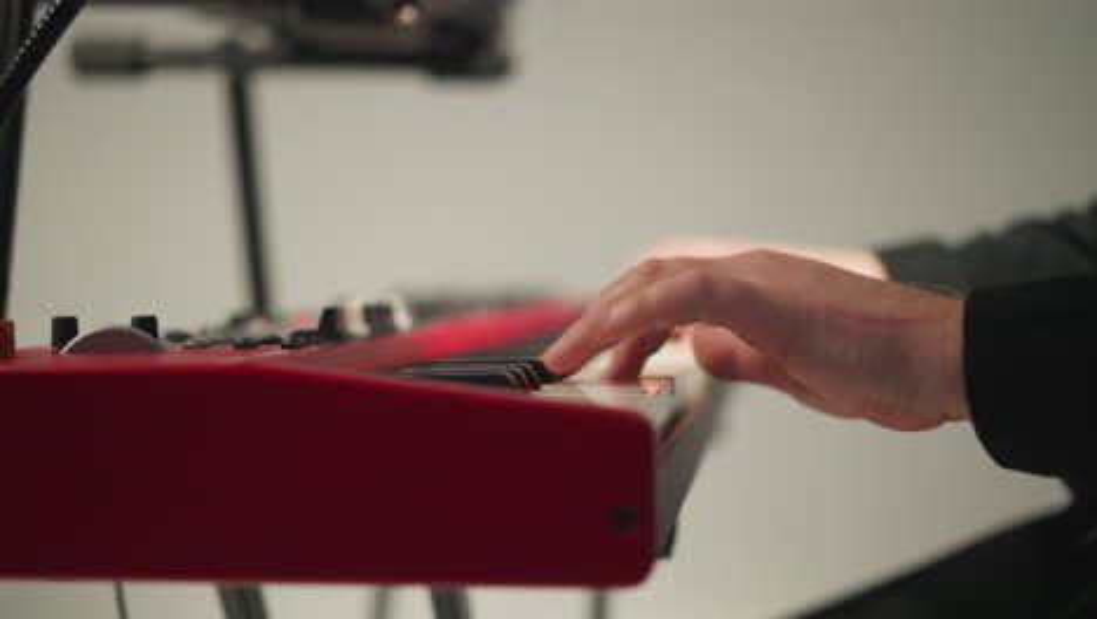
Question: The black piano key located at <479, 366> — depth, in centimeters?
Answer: Around 87.5 cm.

